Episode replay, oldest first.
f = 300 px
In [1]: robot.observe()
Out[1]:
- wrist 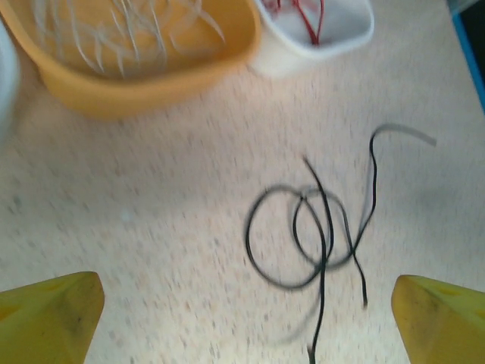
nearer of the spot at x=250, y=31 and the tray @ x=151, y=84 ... the tray @ x=151, y=84
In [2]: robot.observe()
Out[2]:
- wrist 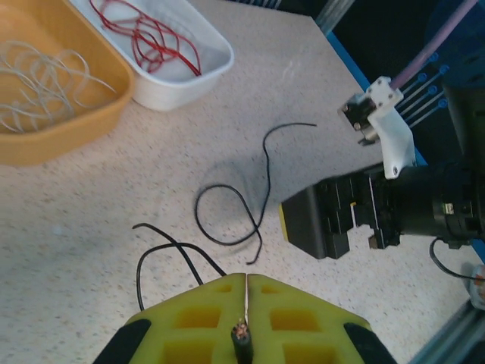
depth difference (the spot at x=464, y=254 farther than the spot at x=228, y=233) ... 181 mm
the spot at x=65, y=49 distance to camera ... 364 mm
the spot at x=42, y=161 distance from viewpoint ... 288 mm
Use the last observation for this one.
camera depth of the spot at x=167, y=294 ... 288 mm
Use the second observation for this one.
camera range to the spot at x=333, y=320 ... 64 mm
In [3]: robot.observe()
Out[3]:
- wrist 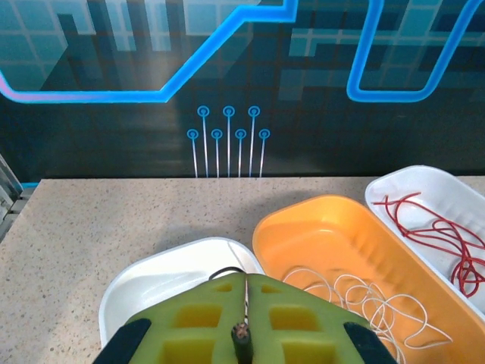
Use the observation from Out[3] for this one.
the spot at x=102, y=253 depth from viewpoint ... 394 mm
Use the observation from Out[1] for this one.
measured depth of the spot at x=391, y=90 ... 417 mm
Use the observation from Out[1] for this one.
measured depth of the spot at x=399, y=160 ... 383 mm
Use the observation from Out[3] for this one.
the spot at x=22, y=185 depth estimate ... 498 mm
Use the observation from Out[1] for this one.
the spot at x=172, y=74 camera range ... 250 mm
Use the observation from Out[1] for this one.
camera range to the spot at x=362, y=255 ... 309 mm
